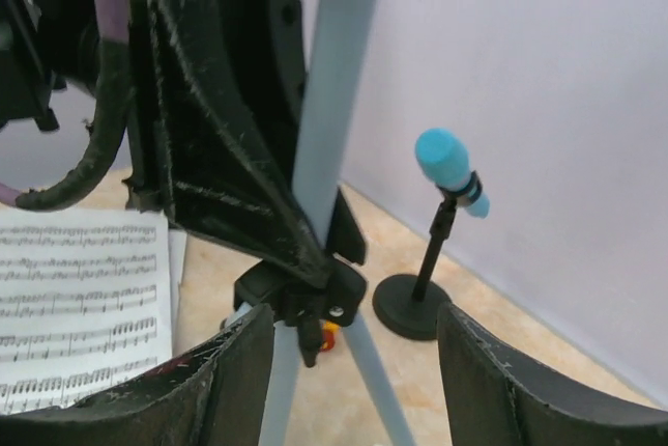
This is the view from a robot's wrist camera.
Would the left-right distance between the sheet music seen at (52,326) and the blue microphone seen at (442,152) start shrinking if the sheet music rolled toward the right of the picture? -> Yes.
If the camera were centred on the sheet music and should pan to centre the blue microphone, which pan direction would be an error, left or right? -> Left.
